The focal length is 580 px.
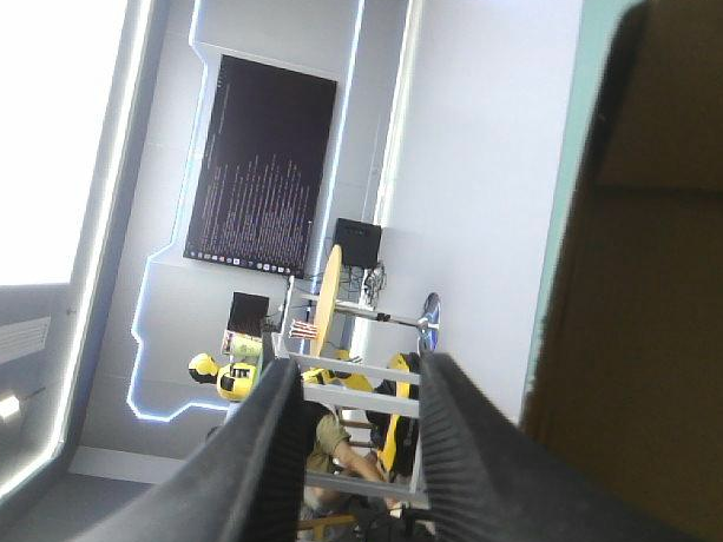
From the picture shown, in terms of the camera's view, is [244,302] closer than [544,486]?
No

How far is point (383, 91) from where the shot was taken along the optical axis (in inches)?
223.29

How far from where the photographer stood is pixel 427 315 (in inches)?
156.99

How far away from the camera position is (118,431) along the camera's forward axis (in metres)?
6.02

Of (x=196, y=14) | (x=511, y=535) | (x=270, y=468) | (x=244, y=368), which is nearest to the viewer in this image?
(x=511, y=535)

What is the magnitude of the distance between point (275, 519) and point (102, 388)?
651.0 centimetres

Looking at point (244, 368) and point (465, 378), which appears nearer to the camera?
point (465, 378)

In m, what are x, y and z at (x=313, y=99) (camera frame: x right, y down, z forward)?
(-0.477, -1.698, 5.689)

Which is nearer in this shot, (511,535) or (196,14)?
(511,535)

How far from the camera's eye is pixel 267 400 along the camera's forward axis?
98 mm

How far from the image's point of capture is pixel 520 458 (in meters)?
0.08

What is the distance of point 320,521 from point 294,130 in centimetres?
365.8

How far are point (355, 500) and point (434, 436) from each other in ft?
12.50

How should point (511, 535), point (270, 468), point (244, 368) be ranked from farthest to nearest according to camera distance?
point (244, 368) → point (270, 468) → point (511, 535)

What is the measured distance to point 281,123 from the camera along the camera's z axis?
5724mm

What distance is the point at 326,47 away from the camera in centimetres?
550.9

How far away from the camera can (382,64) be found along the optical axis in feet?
18.38

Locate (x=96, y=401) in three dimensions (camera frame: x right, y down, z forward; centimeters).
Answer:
(-267.2, 131.1, 595.4)

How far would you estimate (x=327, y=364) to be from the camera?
329.8 cm

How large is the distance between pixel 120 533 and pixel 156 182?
603.4 cm

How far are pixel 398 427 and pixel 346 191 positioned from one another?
2.93 meters

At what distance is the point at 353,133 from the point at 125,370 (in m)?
3.32

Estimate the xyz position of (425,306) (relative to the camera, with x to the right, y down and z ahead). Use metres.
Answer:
(0.441, 0.249, 4.058)
